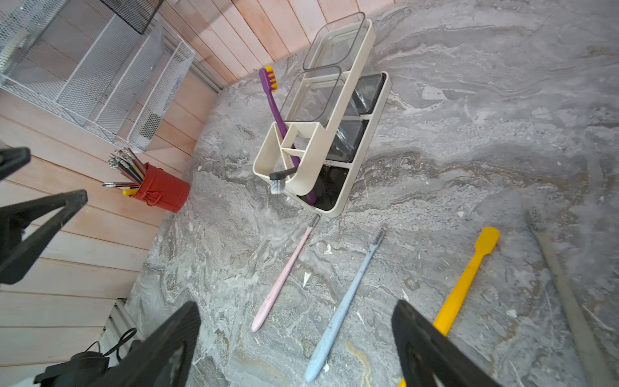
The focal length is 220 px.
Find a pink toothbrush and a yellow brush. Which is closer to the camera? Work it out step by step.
Pink toothbrush: at (263, 312), depth ≈ 32.2 cm
Yellow brush: at (491, 234), depth ≈ 19.9 cm
Comparison: 19.9 < 32.2
Closer to the camera: yellow brush
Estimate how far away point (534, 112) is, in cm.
22.5
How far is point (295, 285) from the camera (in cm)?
31.8
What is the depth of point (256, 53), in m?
0.680
